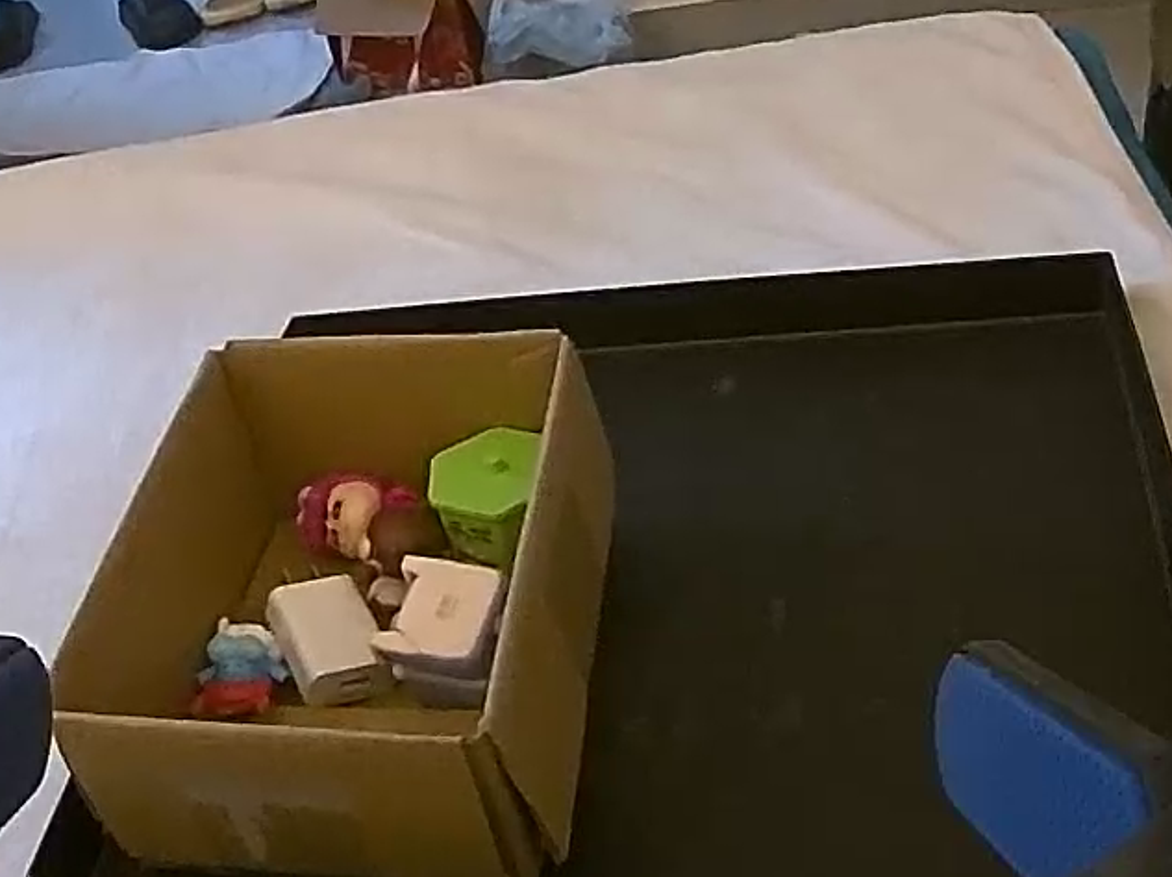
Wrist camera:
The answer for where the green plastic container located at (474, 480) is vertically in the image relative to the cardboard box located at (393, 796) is up.
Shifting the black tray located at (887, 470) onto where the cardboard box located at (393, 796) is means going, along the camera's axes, 195 mm left, 78 mm down and 169 mm back.
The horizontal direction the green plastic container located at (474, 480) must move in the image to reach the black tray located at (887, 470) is right.
